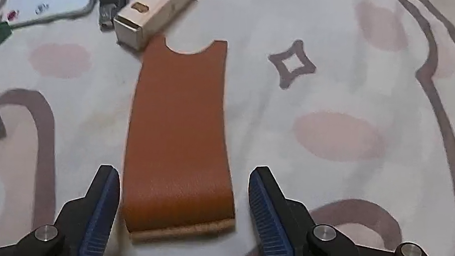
depth at the leather sleeve:
0.13 m
range to the bedspread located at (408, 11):
0.19 m
the leather sleeve breadth:
0.04 m
